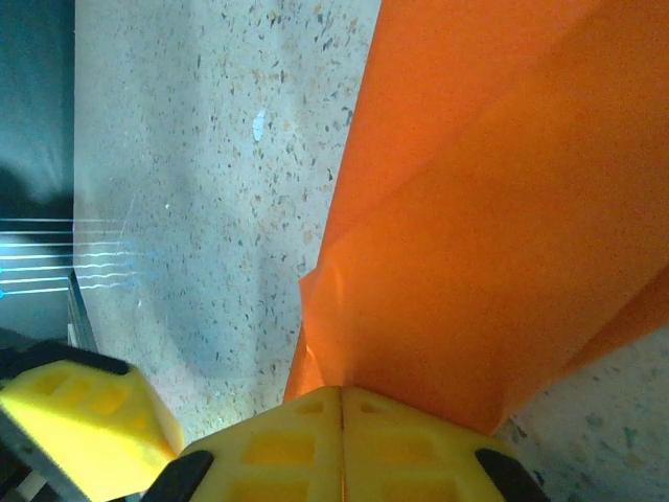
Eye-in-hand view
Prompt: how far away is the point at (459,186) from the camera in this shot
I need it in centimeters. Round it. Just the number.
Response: 7

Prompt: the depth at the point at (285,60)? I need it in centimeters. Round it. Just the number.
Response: 12

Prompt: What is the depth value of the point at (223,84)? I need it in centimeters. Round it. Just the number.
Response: 16

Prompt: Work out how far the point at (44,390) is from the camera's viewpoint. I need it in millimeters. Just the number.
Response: 131

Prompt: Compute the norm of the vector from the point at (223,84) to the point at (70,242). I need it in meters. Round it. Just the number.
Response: 0.54

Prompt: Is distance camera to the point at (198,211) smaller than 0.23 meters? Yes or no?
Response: yes

